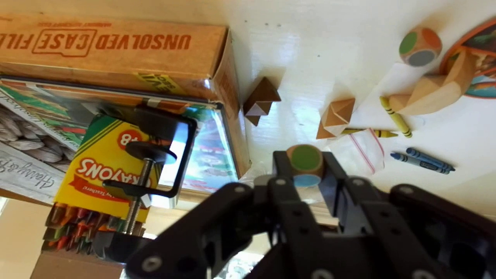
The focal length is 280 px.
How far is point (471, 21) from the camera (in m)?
0.19
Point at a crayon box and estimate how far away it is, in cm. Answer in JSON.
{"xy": [102, 162], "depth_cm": 25.1}
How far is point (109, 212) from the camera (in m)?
0.24
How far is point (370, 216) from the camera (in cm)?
9.6
